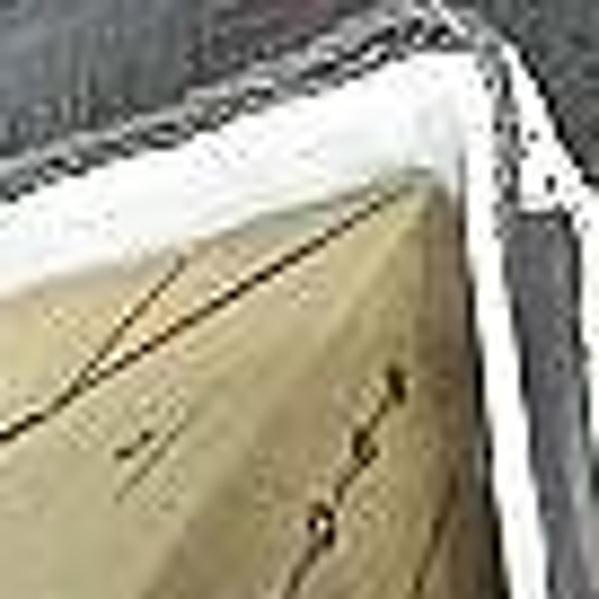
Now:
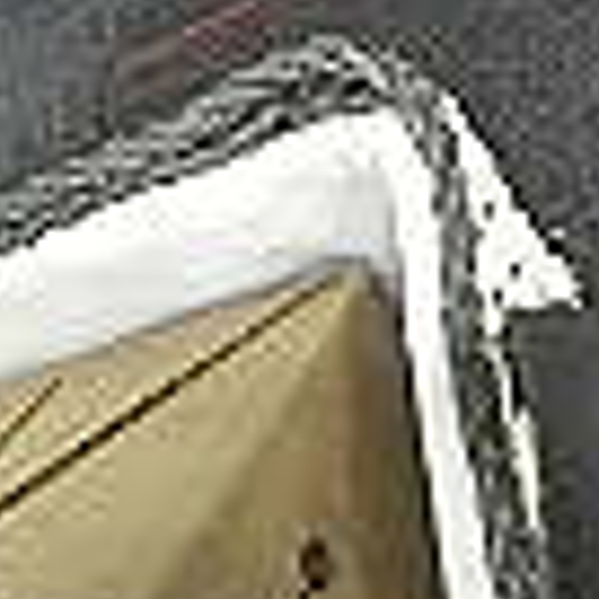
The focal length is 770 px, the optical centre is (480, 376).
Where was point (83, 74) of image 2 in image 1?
[180, 10]
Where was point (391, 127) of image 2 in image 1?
[466, 65]
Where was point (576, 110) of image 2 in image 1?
out of view
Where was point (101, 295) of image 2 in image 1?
[229, 189]
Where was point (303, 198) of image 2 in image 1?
[395, 118]
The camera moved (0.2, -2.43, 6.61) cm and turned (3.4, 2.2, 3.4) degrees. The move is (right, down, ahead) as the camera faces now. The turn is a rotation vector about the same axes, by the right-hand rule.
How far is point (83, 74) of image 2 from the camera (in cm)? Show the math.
In image 1: (180, 10)
Lens distortion: small
Corrected for the turn = (180, 10) rotated by (-3.4, -2.2, -3.4) degrees = (134, 78)
Disparity in x = 134 − 83 = 51 px
Pixels from centre = 134 − 480 = -346 px
Depth = (focal length × move right − pixels from centre × move ahead) / disparity = (770 × 0.2 − (-346) × 6.61) / 51 = (154 − (-2287.06)) / 51 = 2441.06 / 51 = 47.9 cm
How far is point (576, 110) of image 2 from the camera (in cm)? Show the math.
In image 1: out of view, so can't triangulate
Depth ≈ 35.6 cm
